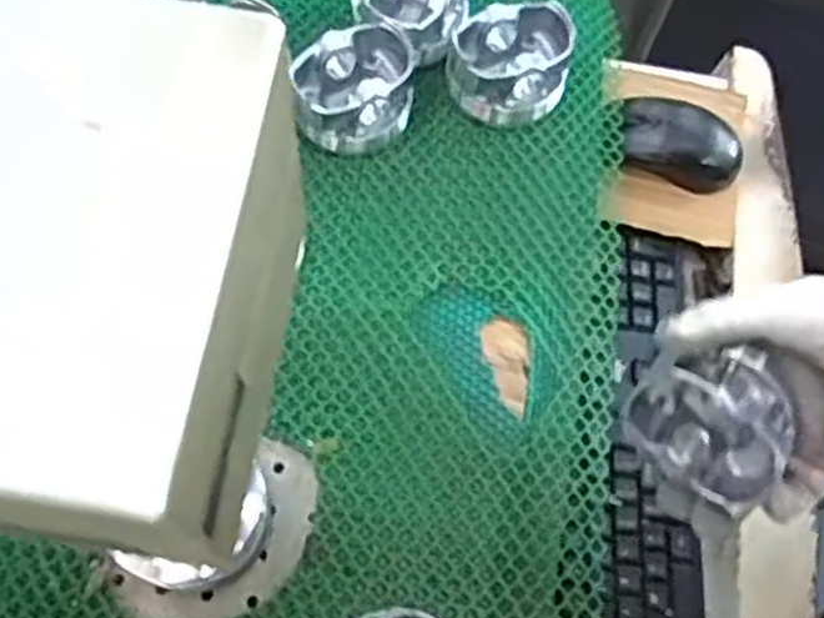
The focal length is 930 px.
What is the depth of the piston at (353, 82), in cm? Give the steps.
Edges: (358, 23), (358, 156)
True size ≈ 8.9 cm
Size in the image = 156 - 23 = 133 px
Distance = focal length × true size / size in the image = 930 × 8.9 / 133 = 62.2 cm
